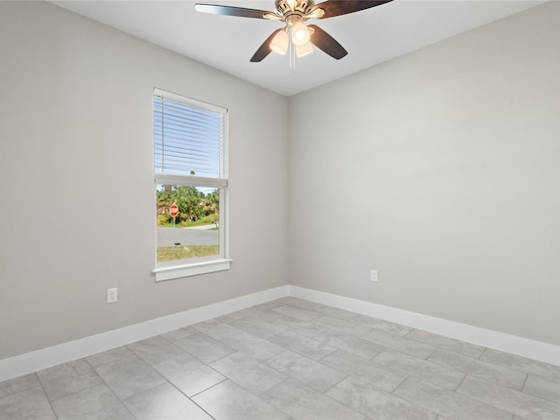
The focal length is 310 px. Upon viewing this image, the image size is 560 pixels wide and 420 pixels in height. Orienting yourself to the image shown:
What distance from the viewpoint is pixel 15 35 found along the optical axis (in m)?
2.21

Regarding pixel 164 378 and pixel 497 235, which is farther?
pixel 497 235

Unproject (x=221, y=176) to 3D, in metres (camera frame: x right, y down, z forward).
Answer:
(-0.67, -0.38, 3.60)

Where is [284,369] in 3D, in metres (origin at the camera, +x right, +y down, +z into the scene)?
(0.03, 1.17, 2.30)

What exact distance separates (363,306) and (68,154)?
317 cm

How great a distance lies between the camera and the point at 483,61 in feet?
8.80

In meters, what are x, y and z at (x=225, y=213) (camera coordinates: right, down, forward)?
(-0.63, 0.04, 3.61)

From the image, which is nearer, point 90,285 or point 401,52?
point 90,285

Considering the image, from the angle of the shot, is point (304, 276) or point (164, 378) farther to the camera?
point (304, 276)

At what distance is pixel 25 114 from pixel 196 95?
4.92 feet

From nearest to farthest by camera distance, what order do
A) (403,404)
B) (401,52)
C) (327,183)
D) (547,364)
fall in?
(403,404) < (547,364) < (401,52) < (327,183)

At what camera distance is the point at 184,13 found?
2491 millimetres

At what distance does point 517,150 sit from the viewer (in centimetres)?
252

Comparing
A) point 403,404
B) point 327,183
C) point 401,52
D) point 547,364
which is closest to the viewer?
point 403,404

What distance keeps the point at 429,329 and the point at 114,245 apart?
118 inches

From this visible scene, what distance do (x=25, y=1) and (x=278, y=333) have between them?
331 cm

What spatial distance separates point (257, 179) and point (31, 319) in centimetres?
254

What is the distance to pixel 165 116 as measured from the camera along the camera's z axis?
3.09 metres

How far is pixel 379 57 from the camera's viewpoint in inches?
127

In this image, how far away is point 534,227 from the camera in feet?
8.01

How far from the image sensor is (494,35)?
262cm

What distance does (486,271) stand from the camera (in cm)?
267

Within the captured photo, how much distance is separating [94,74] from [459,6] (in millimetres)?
2965
